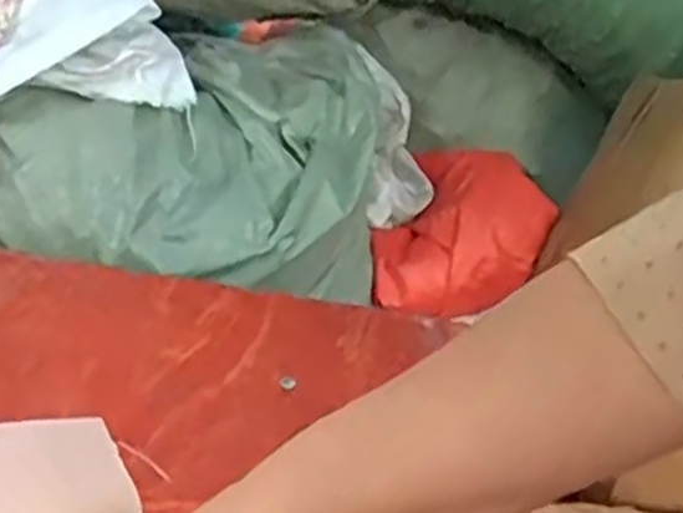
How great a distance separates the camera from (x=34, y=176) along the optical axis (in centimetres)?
70.9

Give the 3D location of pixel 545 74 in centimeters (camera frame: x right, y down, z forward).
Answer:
(26.5, -23.7, 119.2)

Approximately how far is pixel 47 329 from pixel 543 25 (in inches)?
30.34

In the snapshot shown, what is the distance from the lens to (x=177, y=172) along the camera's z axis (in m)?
0.747

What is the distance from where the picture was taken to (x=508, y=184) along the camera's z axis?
1125 millimetres

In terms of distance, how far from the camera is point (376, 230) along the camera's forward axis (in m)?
1.117

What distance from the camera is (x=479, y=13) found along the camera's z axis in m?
1.173

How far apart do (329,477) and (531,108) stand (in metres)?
1.006

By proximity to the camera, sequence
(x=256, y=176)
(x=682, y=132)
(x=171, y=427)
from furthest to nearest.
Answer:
(x=682, y=132) > (x=256, y=176) > (x=171, y=427)

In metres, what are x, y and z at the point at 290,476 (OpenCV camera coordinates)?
(-0.015, 0.066, 0.276)

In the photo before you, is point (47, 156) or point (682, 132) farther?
point (682, 132)

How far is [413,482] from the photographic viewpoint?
0.897ft

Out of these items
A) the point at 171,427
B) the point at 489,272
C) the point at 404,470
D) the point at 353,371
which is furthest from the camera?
the point at 489,272

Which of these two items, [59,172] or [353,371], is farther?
[59,172]

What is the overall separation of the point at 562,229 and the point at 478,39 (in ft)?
0.948

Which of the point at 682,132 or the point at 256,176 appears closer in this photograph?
the point at 256,176

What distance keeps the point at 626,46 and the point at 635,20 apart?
1.30 inches

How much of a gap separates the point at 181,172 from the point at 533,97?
61.1 cm

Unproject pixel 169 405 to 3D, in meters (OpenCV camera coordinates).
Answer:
(-0.103, 0.089, 0.554)

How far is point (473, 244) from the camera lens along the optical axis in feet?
3.537

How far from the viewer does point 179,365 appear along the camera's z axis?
581 millimetres

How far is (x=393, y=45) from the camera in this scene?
3.969 ft

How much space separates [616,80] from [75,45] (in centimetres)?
71.3
